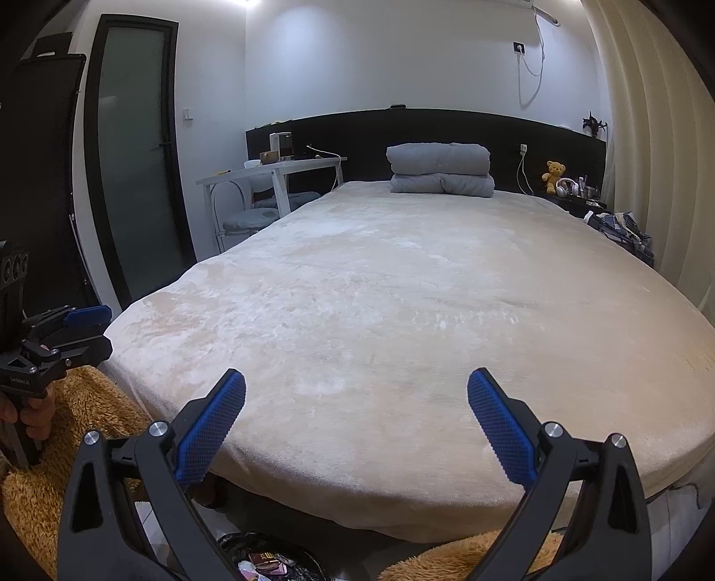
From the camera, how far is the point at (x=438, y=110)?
158.1 centimeters.

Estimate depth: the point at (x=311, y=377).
31.6 centimeters.

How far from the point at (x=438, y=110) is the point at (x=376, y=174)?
70.4 centimeters.

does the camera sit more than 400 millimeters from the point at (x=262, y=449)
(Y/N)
N.

